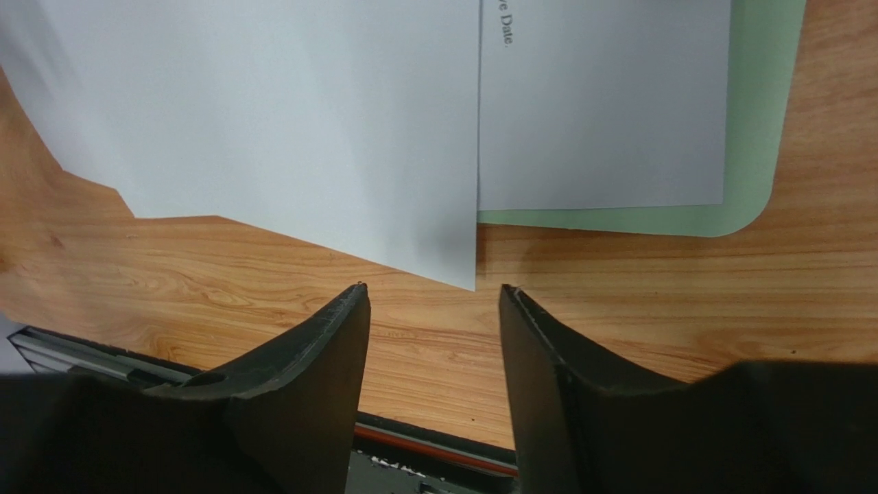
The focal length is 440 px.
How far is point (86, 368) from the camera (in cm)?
49.6
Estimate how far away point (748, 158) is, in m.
0.104
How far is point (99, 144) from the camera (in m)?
0.248
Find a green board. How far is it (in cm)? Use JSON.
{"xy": [766, 21], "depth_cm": 9.1}
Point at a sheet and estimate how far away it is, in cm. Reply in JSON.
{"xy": [601, 119], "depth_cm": 11.5}
